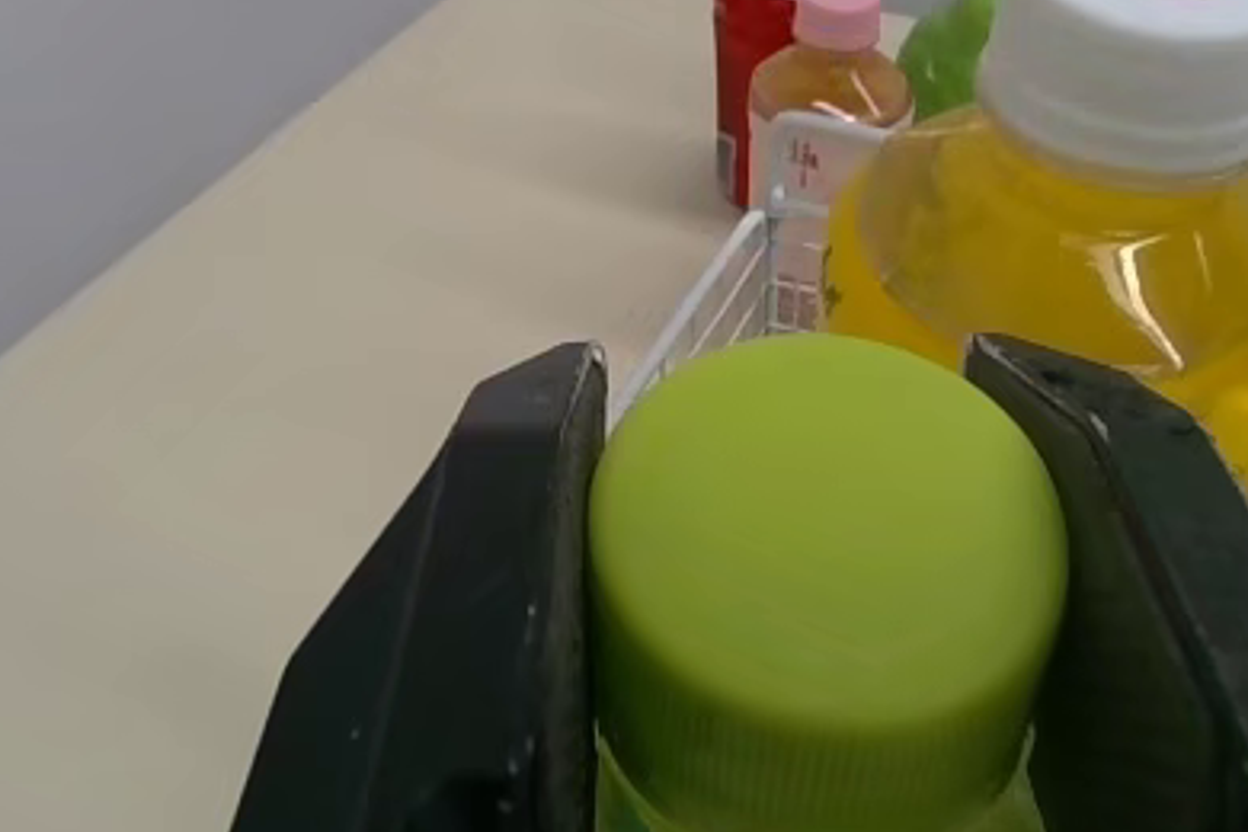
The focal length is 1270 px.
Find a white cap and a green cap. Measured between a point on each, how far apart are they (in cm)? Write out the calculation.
White cap: pixel (1156, 62), depth ≈ 10.5 cm
Green cap: pixel (827, 536), depth ≈ 7.5 cm
Difference in the image plane ≈ 4.5 cm
Depth difference = 10.5 - 7.5 = 3.0 cm
Total distance = sqrt(difference in the image plane^2 + depth difference^2) = sqrt(4.5^2 + 3.0^2) = 5.4 cm
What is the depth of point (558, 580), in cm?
6.6
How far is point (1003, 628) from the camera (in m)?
0.071
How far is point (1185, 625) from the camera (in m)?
0.061
